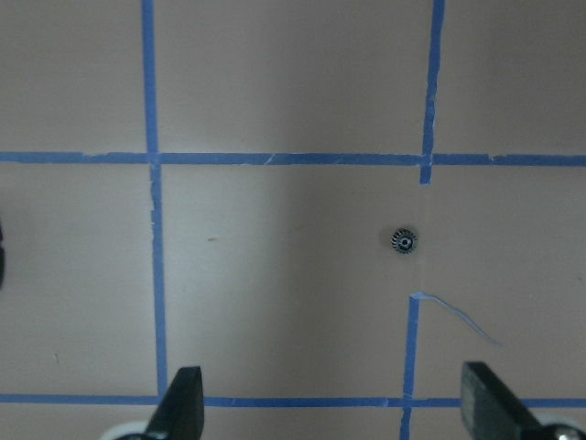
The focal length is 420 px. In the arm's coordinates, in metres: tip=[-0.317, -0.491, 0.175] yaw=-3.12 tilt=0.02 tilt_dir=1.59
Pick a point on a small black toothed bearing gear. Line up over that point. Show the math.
Small black toothed bearing gear: at (404, 242)
Spot straight below the gripper: (310, 249)
Gap right in the image ≈ 0.086 m
Gap up in the image ≈ 0.004 m
Image right, in the arm's axes = (cos(yaw), sin(yaw)) = (cos(-3.12), sin(-3.12)) = (-1.000, -0.022)
Image up, in the arm's axes = (-sin(yaw), cos(yaw)) = (0.022, -1.000)
Move = gap right × image right + gap up × image up = 0.086 × (-1.000, -0.022) + 0.004 × (0.022, -1.000) = (-0.086, -0.006) m
New position = tip + move = (-0.317, -0.491) + (-0.086, -0.006) = (-0.403, -0.497) m
Length of the move = √((-0.086)² + (-0.006)²) = 0.086 m
Already lined up (within 0.02 m)? 0.086 ≥ 0.02, so no
